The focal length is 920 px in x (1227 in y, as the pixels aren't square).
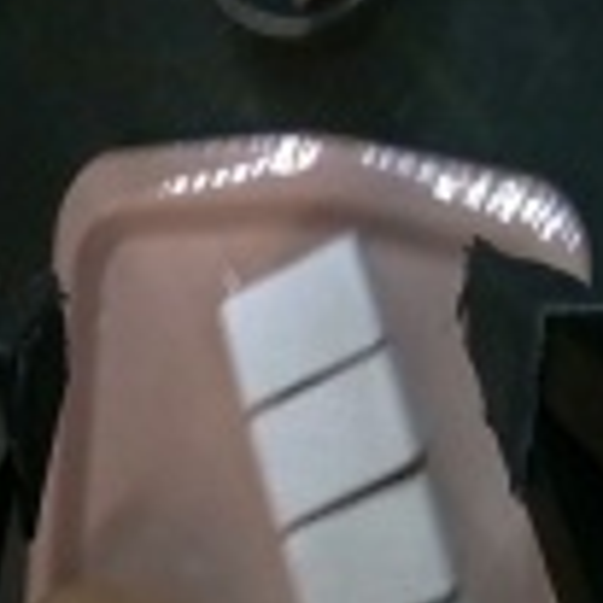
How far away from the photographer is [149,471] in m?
0.253

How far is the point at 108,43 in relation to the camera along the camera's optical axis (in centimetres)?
25.6

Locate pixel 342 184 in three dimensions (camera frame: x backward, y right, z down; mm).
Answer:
(-238, 10, -23)

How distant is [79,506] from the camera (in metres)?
0.256

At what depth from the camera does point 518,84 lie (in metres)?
0.235

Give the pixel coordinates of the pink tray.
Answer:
[348,330]

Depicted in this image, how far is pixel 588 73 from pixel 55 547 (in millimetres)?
169

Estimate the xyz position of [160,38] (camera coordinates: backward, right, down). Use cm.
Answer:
(-25.4, -4.0, -5.6)

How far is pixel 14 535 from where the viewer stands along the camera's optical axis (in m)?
0.119

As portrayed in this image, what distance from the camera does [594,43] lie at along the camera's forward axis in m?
0.233

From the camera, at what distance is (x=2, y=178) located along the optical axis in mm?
260

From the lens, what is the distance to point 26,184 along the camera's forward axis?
259 mm
